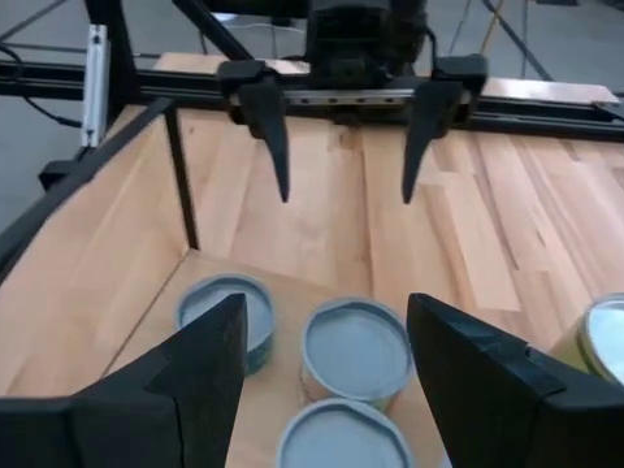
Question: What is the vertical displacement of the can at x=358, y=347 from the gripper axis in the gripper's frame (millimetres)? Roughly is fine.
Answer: down: 84 millimetres

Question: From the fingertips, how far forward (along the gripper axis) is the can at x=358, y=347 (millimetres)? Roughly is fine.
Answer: 101 millimetres

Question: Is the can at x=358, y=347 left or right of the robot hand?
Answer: right

